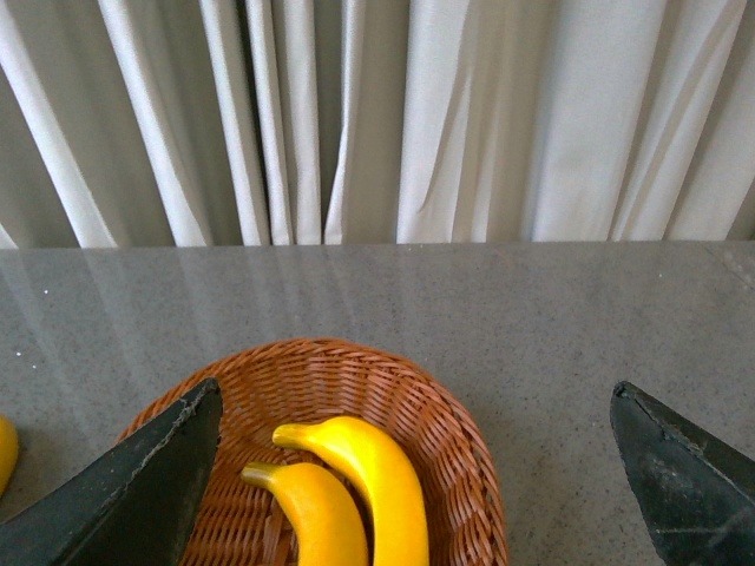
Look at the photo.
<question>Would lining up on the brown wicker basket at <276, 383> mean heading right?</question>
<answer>No.</answer>
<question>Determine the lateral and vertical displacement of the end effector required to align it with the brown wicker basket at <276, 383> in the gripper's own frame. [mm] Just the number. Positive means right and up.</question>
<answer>(-88, -180)</answer>
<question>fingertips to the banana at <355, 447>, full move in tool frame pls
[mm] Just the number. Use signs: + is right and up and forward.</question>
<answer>(-23, -175, 138)</answer>
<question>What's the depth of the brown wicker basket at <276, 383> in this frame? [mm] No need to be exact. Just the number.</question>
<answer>369</answer>
